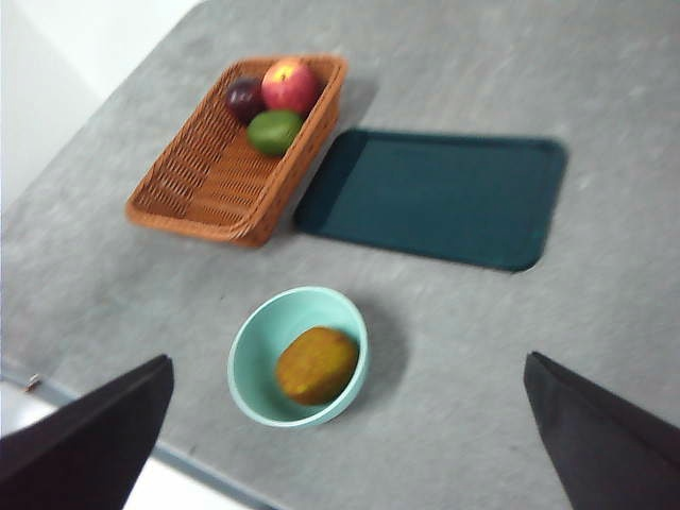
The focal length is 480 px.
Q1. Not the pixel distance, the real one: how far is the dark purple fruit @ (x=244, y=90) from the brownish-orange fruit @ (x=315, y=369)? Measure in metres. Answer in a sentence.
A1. The vector from the dark purple fruit @ (x=244, y=90) to the brownish-orange fruit @ (x=315, y=369) has a length of 0.382 m.

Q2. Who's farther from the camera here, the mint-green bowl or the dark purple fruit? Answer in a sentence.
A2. Seen from the camera, of the mint-green bowl and the dark purple fruit the further one is the dark purple fruit.

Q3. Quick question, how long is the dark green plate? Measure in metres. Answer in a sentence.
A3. Physically, the dark green plate is about 0.267 m in length.

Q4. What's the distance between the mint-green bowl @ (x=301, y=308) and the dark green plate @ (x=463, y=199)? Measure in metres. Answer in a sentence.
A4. The 3D distance between the mint-green bowl @ (x=301, y=308) and the dark green plate @ (x=463, y=199) comes to 0.199 m.

